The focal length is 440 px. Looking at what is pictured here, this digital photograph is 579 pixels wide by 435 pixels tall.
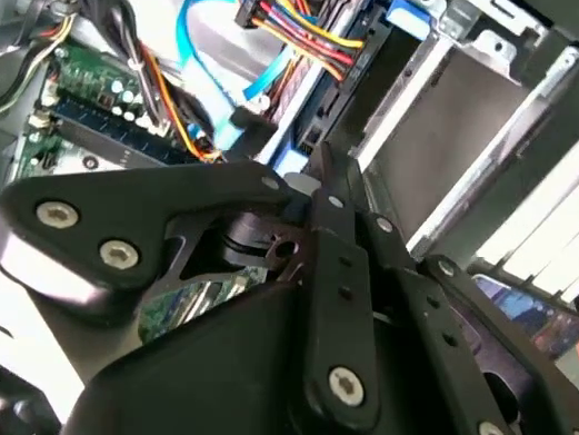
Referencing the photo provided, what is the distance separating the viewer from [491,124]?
213 millimetres

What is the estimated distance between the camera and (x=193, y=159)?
1.104 ft

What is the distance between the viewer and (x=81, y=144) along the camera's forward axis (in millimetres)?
333

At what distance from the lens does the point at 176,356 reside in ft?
0.213

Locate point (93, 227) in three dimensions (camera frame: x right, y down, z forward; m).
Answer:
(-0.032, 0.002, 0.073)

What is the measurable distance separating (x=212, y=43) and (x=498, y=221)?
0.763 ft

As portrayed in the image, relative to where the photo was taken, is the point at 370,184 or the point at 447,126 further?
the point at 370,184

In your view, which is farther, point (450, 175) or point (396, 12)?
point (450, 175)

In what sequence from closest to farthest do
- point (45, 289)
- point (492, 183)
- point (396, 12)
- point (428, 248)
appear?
1. point (45, 289)
2. point (396, 12)
3. point (492, 183)
4. point (428, 248)

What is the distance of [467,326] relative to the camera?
0.108 metres

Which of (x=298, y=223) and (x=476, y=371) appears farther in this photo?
(x=298, y=223)

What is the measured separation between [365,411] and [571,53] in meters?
0.162

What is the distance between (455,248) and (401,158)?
12.6cm

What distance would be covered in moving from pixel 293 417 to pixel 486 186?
150mm

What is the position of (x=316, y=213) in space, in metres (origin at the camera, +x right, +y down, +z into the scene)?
(0.007, -0.001, 0.110)

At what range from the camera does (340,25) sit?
174mm

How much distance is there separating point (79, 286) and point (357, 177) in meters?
0.099

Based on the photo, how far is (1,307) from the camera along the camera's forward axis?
73mm

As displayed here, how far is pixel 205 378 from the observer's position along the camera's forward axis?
0.064 metres

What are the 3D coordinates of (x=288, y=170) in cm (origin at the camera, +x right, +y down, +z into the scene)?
(0.0, -2.1, 19.7)

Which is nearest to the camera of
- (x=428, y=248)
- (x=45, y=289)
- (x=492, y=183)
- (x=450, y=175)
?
(x=45, y=289)

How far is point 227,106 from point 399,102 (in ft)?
0.286

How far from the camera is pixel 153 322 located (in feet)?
1.415
